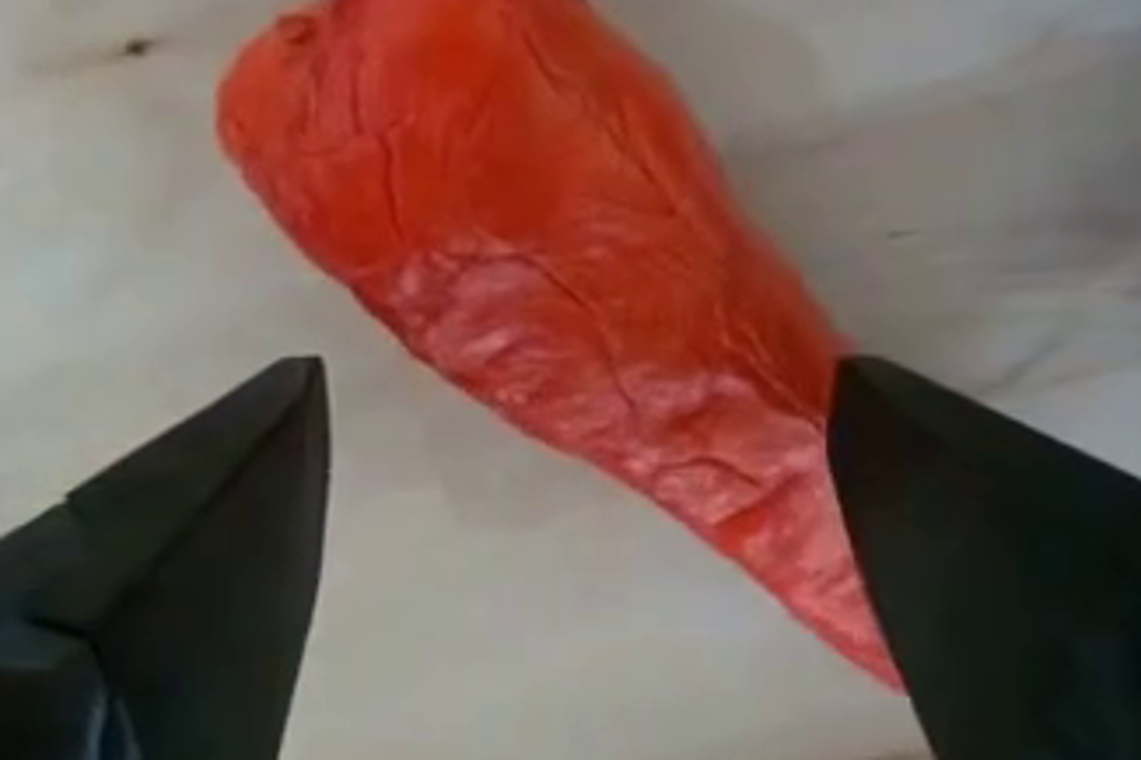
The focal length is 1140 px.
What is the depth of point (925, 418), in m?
0.089
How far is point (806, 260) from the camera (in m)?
0.135
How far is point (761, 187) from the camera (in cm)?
13.1
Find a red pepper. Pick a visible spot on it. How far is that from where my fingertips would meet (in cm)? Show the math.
Where the fingertips would meet: at (581, 417), depth: about 11.0 cm
Red pepper: at (554, 313), depth: about 10.3 cm
Ahead = object depth - fingertip depth = 10.3 - 11.0 = -0.7 cm
Right of the fingertips: about -0.3 cm
Down from the fingertips: about -1.1 cm
Total distance = sqrt(ahead^2 + right^2 + down^2) = sqrt((-0.7)^2 + (-0.3)^2 + (-1.1)^2) = 1.3 cm
